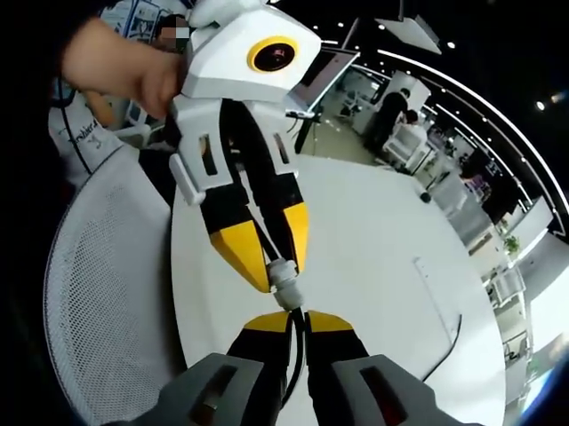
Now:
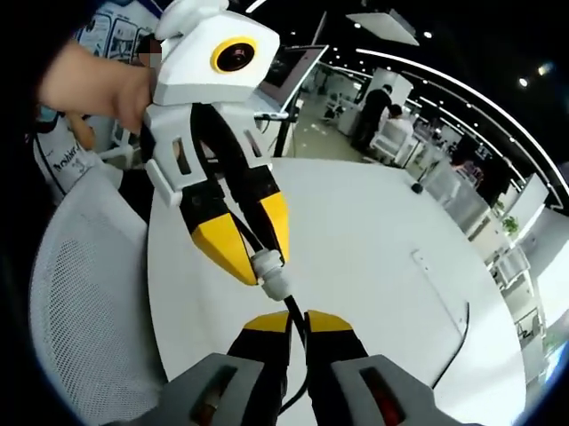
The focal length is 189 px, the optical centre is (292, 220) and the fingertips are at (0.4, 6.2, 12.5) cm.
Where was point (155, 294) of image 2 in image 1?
[178, 278]
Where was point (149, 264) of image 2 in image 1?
[173, 247]
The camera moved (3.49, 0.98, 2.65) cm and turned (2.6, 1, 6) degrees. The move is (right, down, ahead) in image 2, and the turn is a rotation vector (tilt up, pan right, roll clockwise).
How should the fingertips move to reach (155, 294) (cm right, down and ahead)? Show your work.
Same point in image 1: (178, 278)
Lens distortion: too large to triangulate
Depth ≈ 20.9 cm
Right of the camera ≈ -20.5 cm
Down from the camera ≈ 11.0 cm
Offset = (right, down, depth) - fingertips = (-20.5, 11.0, 20.9) - (0.4, 6.2, 12.5) = (-20.9, 4.8, 8.4) cm
Would the fingertips close on that exact spot? no
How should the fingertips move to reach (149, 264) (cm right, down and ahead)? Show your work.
Same point in image 1: (173, 247)
Lens distortion: too large to triangulate
Depth ≈ 23.7 cm
Right of the camera ≈ -23.4 cm
Down from the camera ≈ 7.1 cm
Offset = (right, down, depth) - fingertips = (-23.4, 7.1, 23.7) - (0.4, 6.2, 12.5) = (-23.8, 0.9, 11.2) cm
Would the fingertips close on that exact spot? no
